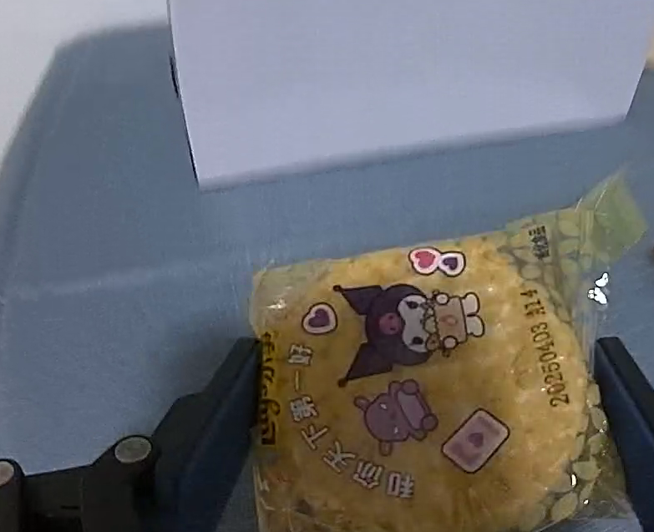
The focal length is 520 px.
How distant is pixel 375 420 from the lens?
0.11 m

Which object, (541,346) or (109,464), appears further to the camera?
(541,346)

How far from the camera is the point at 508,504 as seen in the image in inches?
3.72

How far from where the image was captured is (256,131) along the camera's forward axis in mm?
243

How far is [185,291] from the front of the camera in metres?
0.21

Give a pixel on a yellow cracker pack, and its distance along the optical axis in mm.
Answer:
(431,399), 108 mm

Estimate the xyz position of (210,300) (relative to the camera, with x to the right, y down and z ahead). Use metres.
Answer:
(-0.049, 0.015, 0.210)

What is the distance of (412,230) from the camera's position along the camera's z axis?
9.21 inches

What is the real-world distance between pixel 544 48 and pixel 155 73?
0.26 m

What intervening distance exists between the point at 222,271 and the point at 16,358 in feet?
0.34

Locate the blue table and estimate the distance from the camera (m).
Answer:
(105, 230), 0.238 m

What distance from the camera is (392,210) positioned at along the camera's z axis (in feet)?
0.80

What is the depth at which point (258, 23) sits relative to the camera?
0.657ft

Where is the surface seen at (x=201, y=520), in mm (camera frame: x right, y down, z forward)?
(-24, 46, 83)

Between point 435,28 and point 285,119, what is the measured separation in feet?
0.28

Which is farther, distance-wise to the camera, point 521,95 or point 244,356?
point 521,95

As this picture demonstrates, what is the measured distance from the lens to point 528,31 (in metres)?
0.23

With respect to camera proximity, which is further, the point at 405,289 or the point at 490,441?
the point at 405,289

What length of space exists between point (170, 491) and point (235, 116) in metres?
0.19
